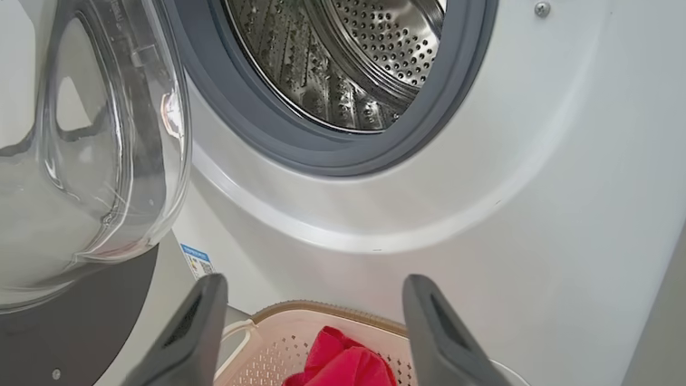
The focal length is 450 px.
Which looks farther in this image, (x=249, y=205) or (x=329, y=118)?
(x=329, y=118)

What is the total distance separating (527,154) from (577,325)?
0.152 m

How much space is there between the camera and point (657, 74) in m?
0.264

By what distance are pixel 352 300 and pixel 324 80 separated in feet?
1.297

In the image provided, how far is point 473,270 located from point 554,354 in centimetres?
10.6

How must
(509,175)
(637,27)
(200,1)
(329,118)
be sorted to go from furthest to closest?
(329,118), (200,1), (509,175), (637,27)

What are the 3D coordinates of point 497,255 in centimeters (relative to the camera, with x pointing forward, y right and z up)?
(37.5, 12.7, -5.2)

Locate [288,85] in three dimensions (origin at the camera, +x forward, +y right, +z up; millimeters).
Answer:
(721, -87, 167)

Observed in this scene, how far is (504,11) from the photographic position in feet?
1.010

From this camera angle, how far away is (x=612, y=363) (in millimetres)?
369

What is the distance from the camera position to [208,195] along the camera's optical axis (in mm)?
564

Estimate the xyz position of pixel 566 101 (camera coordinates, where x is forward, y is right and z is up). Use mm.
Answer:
(304, 141, 57)

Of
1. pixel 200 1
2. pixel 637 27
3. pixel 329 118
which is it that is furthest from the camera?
pixel 329 118

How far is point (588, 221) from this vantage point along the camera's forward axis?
32.2 centimetres

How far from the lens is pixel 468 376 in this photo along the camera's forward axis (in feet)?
0.236

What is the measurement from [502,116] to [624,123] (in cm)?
7.8

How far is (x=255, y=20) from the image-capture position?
0.710 metres

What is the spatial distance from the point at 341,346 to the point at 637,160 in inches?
13.64

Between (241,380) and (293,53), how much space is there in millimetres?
512

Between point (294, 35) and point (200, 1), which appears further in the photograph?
point (294, 35)

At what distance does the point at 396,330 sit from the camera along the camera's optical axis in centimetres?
48.6

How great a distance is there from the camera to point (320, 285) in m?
0.533
